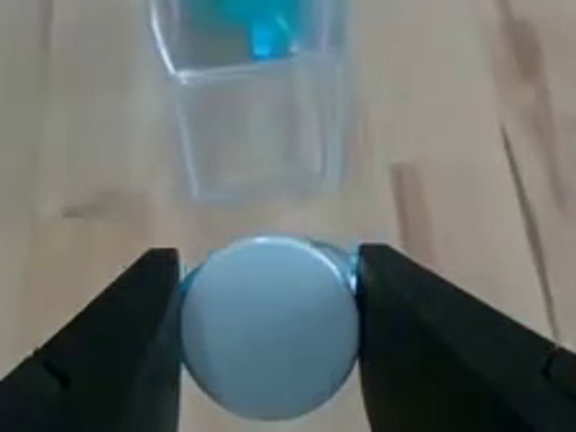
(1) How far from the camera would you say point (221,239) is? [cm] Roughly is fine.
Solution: 30 centimetres
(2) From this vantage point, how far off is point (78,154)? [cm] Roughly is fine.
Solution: 31 centimetres
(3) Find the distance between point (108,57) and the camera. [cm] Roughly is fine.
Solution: 34 centimetres
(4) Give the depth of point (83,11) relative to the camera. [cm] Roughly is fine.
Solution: 35 centimetres
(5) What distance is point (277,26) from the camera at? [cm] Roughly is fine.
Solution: 31 centimetres
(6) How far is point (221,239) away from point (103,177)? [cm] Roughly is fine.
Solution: 5 centimetres
